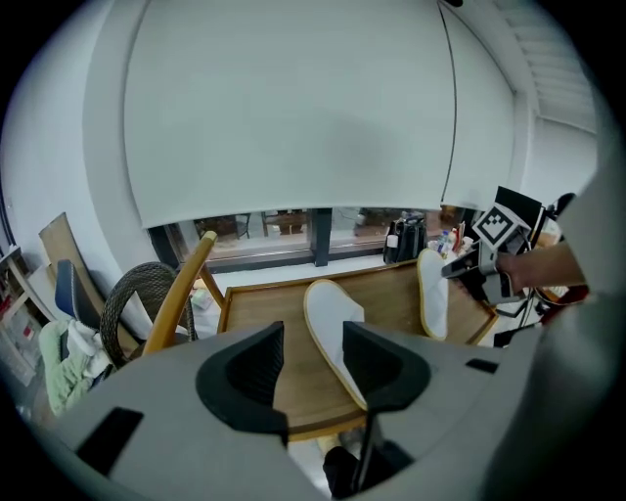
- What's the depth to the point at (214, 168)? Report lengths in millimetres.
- 460 mm.
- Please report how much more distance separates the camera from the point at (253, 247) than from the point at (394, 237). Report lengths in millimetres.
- 137 mm.
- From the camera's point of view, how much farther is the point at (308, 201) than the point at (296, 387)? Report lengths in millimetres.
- 440 mm.
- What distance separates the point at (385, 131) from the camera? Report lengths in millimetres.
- 526 mm.
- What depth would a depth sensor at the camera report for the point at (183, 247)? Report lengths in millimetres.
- 810 mm.
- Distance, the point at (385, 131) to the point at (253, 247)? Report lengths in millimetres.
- 995 mm.
